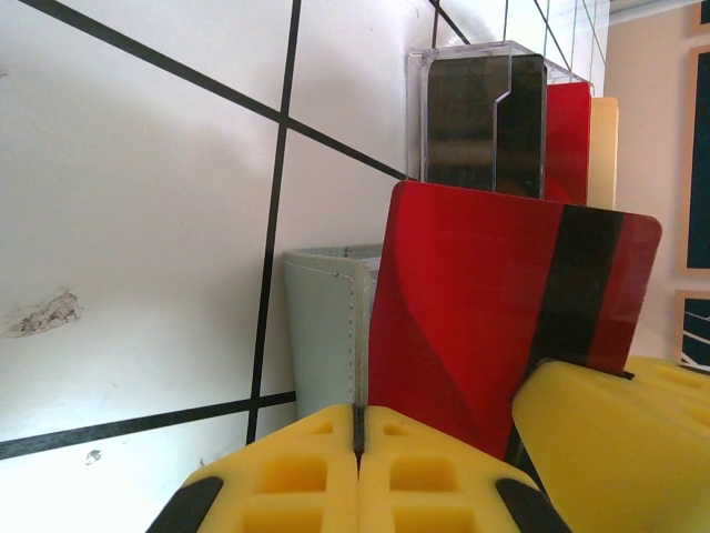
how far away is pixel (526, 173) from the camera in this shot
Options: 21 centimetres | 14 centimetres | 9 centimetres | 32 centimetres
21 centimetres
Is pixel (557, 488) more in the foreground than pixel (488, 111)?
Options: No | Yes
Yes
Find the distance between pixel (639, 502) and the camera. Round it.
7 centimetres
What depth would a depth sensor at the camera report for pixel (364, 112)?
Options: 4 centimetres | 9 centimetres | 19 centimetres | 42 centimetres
19 centimetres
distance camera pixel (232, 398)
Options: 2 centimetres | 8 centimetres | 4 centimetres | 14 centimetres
14 centimetres
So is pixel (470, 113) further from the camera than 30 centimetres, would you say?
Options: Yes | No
No
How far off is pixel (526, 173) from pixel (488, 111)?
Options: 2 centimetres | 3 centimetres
3 centimetres
